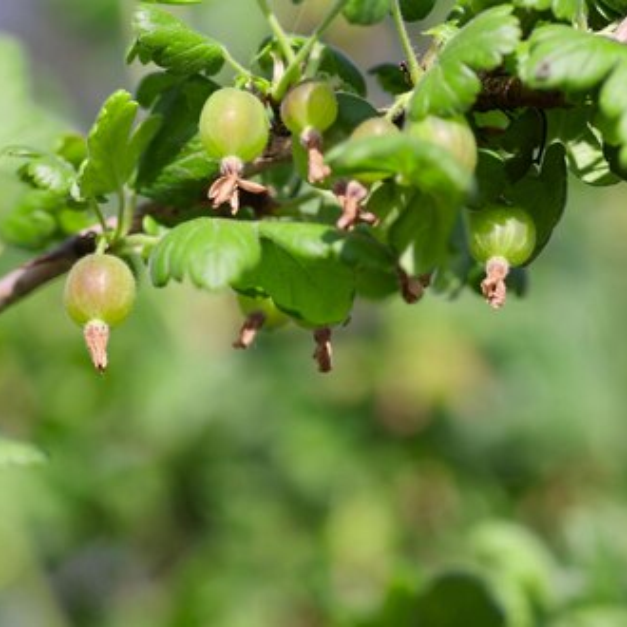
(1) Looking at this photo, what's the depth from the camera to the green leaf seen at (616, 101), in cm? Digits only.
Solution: 26.9
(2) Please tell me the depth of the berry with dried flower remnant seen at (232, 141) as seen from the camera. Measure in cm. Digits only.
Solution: 28.5
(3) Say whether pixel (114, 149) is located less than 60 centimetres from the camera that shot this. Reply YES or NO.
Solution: YES
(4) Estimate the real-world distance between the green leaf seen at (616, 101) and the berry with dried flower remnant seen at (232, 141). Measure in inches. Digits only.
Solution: 1.8
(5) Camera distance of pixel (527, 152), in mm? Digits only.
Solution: 296
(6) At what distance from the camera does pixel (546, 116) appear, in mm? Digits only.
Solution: 294
